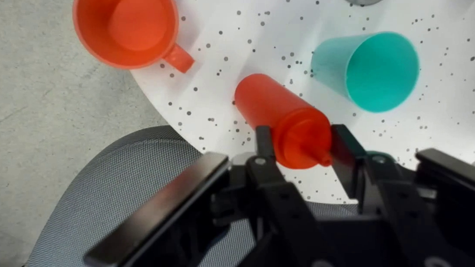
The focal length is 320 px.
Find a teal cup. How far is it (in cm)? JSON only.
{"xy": [380, 71], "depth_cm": 20.3}
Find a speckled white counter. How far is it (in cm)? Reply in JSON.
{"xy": [216, 102], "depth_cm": 24.4}
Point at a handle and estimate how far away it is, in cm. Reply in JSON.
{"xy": [179, 59], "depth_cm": 20.1}
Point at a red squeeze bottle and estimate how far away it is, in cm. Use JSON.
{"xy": [273, 102], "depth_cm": 18.2}
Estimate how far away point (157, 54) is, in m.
0.19
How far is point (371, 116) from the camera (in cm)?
26.6
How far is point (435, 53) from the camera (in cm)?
25.9
